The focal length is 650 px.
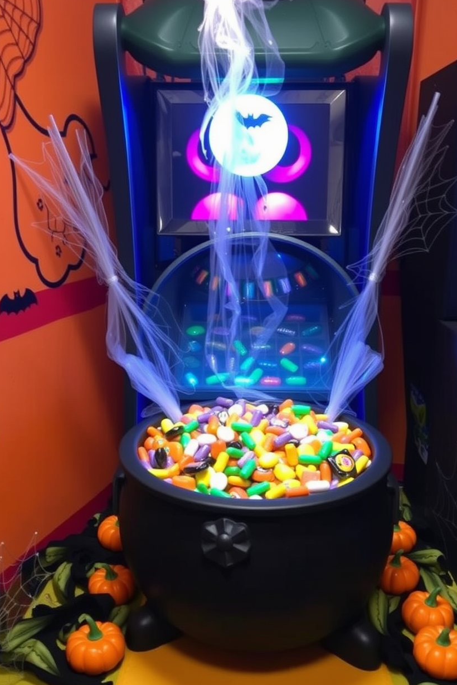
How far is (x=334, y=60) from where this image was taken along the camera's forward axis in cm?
126

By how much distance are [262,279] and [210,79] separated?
0.41 metres

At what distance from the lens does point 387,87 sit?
4.17ft

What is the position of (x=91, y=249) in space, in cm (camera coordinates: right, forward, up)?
(-31, 148, 21)

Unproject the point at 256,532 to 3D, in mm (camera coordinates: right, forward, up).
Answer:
(45, 1036, -304)

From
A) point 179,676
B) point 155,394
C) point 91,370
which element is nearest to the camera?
point 179,676

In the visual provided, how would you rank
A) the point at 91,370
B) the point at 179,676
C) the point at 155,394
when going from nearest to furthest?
the point at 179,676
the point at 155,394
the point at 91,370

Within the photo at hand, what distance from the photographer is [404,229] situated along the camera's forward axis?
1652mm

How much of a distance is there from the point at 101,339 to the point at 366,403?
2.46 feet

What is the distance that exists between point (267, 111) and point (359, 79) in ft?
0.77

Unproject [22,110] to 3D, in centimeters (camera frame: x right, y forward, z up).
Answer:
(-43, 140, 49)

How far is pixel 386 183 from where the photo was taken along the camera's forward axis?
133 cm

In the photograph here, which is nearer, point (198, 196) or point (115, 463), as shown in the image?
point (198, 196)

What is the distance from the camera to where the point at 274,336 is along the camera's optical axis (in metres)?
1.45

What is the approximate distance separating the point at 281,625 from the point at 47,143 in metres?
1.12

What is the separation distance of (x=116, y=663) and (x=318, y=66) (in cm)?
119

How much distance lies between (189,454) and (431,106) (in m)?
0.85

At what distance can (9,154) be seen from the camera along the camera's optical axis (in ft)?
4.43

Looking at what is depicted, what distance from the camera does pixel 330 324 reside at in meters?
1.45

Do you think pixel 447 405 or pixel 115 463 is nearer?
pixel 447 405

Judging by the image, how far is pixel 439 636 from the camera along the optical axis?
1.16m

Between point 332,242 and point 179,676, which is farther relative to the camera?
point 332,242

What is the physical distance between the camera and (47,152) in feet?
4.74
